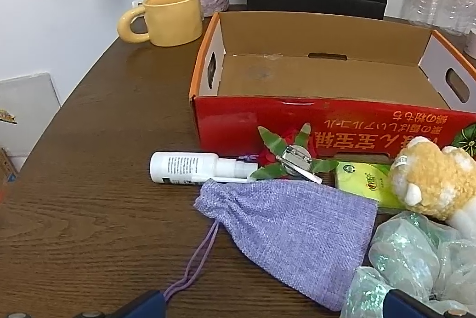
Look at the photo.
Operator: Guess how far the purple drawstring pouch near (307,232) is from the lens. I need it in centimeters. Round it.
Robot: The camera sees the purple drawstring pouch near (307,232) at a depth of 27cm.
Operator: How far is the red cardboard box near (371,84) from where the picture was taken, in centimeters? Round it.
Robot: The red cardboard box near (371,84) sits 44cm from the camera.
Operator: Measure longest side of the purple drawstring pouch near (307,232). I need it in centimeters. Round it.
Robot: The physical length of the purple drawstring pouch near (307,232) comes to roughly 13cm.
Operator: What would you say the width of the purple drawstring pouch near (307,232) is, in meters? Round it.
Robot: To grasp the purple drawstring pouch near (307,232), the gripper must open about 0.08m.
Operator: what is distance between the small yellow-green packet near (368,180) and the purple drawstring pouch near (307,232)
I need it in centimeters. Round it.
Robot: The direct distance between the small yellow-green packet near (368,180) and the purple drawstring pouch near (307,232) works out to 8cm.
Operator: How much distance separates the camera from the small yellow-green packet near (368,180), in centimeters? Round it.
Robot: The estimated depth of the small yellow-green packet near (368,180) from the camera is 30cm.
